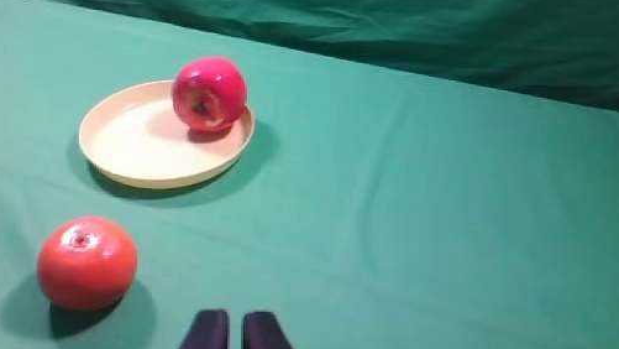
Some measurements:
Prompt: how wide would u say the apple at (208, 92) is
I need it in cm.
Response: About 7.7 cm across.

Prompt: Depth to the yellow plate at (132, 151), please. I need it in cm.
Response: Approximately 65.2 cm.

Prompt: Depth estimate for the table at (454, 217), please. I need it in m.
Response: Estimated at 0.567 m.

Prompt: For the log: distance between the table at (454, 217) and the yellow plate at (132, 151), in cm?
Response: 32.4 cm

